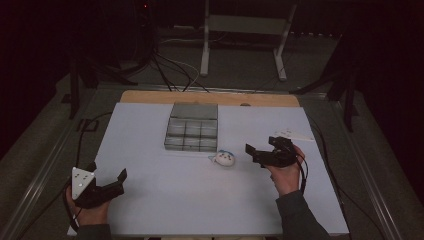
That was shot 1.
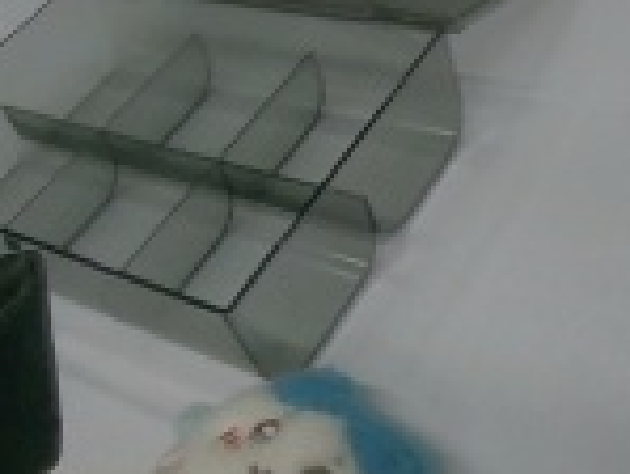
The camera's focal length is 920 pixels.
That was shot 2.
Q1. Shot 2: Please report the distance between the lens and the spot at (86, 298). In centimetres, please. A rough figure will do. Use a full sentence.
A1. Seen from the camera, the spot at (86, 298) lies at a depth of 31 cm.

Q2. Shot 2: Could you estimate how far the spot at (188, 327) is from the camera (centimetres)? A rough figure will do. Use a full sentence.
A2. The camera sees the spot at (188, 327) at a depth of 27 cm.

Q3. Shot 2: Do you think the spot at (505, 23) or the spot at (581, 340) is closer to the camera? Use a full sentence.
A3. In the comparison between the spot at (505, 23) and the spot at (581, 340), the closer to the camera is the spot at (581, 340).

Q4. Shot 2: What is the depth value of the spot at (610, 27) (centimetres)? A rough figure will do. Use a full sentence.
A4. The z-distance from the camera to the spot at (610, 27) is 34 cm.

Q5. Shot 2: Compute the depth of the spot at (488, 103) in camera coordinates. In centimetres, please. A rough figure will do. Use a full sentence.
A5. The spot at (488, 103) appears at a camera distance of 33 cm.

